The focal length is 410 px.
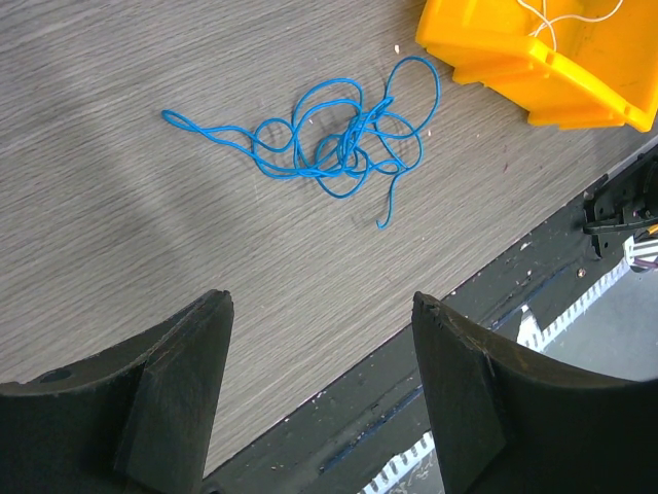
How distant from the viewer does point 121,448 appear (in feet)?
0.23

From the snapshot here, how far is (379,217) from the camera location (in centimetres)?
28.7

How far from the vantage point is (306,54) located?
9.46 inches

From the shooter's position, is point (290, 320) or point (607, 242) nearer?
point (290, 320)

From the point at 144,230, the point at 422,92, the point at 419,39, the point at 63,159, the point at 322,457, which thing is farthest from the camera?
the point at 322,457

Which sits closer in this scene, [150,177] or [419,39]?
[150,177]

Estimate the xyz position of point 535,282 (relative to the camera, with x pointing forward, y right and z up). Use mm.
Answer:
(385, 197, -32)

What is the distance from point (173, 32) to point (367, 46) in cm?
11.8

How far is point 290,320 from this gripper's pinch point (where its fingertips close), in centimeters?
12.6

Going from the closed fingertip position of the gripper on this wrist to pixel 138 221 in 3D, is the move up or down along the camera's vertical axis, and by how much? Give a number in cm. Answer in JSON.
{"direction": "up", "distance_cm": 3.3}

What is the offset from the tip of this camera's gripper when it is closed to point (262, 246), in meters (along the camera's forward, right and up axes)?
(0.102, -0.038, 0.020)

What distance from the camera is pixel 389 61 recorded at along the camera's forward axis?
0.27 metres

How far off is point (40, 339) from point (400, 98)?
0.26 meters

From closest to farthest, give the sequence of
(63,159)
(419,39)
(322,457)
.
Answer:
1. (63,159)
2. (419,39)
3. (322,457)

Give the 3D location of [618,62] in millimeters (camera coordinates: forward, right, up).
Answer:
(303, 219, 142)

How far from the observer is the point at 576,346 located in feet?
1.43

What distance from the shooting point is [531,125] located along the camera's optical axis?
1.101 ft

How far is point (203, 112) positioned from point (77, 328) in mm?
134

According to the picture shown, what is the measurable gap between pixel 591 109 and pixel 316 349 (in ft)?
0.83

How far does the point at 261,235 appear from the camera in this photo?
0.818ft

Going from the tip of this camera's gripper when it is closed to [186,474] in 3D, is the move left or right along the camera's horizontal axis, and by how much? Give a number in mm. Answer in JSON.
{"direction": "left", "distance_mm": 33}

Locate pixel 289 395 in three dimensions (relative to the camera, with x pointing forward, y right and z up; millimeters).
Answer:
(281, -28, -102)

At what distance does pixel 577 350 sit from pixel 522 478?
0.44 m

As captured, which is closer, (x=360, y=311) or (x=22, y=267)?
(x=22, y=267)

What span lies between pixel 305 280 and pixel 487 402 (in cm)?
19.6

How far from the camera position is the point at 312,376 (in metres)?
0.29

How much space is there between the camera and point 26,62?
18.2cm
